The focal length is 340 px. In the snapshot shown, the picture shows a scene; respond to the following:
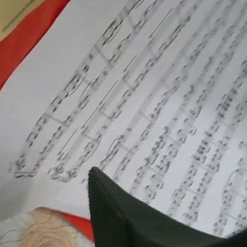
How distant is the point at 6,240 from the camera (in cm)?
23.9

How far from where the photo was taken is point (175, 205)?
0.921 ft

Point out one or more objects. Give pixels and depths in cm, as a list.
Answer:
- white page (182, 91): 29.8 cm

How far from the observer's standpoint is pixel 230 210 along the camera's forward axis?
296mm

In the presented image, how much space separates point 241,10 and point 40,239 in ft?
0.856

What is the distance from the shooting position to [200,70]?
0.308m

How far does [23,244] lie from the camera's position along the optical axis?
0.242 m

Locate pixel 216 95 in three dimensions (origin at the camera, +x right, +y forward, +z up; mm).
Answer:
(75, 313, 24)

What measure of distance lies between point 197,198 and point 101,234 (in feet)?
0.620

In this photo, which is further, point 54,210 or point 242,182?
point 242,182

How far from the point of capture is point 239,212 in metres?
0.298

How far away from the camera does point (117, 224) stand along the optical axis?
0.292ft

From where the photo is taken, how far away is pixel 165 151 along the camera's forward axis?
11.24 inches

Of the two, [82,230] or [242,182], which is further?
[242,182]

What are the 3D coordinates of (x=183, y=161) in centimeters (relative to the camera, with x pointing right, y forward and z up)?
(4.6, 29.1, -3.0)

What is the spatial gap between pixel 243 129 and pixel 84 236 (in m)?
0.162
